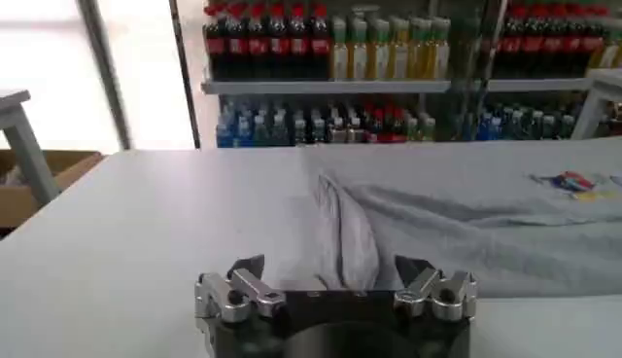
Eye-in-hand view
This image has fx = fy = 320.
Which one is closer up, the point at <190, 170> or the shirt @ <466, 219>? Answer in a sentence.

That's the shirt @ <466, 219>.

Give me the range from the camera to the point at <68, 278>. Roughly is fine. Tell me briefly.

Approximately 23 centimetres.

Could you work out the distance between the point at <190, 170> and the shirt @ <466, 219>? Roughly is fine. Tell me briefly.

Somewhere around 31 centimetres.

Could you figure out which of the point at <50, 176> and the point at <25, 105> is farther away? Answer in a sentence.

The point at <25, 105>, it's more distant.

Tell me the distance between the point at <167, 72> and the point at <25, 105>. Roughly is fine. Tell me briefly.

~86 centimetres

